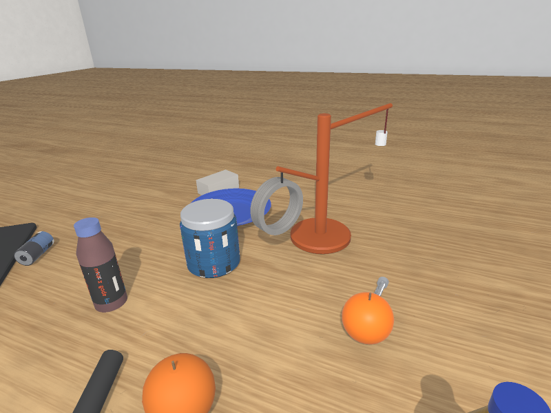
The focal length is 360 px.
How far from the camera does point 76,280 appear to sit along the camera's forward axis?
0.58 meters

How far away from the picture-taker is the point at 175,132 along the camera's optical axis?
1353 mm

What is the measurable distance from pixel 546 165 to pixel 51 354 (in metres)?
1.16

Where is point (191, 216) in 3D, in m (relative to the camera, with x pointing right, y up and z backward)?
(-0.128, -0.015, -0.540)

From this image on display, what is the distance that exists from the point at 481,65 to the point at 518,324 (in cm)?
243.9

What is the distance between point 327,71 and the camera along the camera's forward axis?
2775 mm

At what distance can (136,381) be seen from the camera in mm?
409

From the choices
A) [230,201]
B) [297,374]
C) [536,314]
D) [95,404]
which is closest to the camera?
[95,404]

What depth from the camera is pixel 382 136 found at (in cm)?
68.6

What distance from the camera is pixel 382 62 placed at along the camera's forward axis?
8.525ft

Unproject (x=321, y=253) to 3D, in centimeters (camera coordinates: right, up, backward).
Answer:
(8.1, -8.2, -61.6)

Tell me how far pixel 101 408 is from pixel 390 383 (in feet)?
1.02

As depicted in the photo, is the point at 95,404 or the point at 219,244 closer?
the point at 95,404

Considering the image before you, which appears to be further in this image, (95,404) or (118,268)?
(118,268)

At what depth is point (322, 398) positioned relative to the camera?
0.38 metres

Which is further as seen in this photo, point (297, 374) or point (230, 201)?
point (230, 201)

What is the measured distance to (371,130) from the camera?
1.30 metres

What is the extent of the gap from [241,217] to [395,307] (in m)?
0.36

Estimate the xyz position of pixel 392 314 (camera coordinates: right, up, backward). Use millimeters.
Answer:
(141, -131, -431)

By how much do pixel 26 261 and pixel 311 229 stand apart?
50.2 centimetres

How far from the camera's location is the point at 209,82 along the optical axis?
8.181 feet

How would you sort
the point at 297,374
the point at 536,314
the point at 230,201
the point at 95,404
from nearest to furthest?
the point at 95,404 → the point at 297,374 → the point at 536,314 → the point at 230,201

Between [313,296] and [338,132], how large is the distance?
34.52 inches
